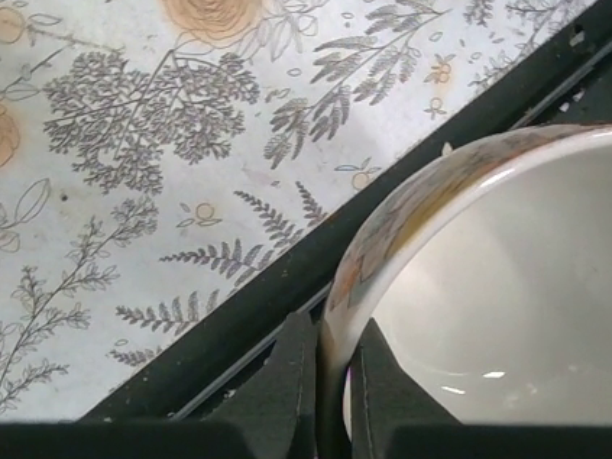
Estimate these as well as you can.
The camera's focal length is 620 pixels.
From the lens, the point at (214, 249) is about 279 mm away.
The distance from the camera to the point at (220, 87) is 265 mm.
The distance from the camera to the point at (130, 116) minus the distance to the point at (579, 215) comes out to 101 mm.
distance from the point at (499, 416) to the point at (141, 236) is roughly 164 mm
The range from the camera to the point at (141, 236) is 269 mm.
Between the point at (136, 200) and the point at (499, 416), the one closer to the camera is the point at (499, 416).
